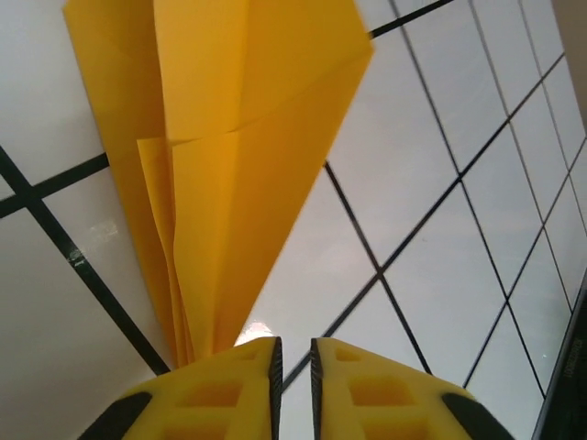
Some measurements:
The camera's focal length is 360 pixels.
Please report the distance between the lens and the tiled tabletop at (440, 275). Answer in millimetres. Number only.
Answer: 208
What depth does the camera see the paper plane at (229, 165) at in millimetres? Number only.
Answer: 120
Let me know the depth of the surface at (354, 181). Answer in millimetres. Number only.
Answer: 169
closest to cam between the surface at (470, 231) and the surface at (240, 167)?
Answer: surface at (240, 167)
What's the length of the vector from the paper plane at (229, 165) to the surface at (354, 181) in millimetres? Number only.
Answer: 70
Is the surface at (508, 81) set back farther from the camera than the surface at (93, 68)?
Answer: yes
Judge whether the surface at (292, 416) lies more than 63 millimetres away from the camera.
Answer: yes
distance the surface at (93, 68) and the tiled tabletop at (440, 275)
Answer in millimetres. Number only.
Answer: 192
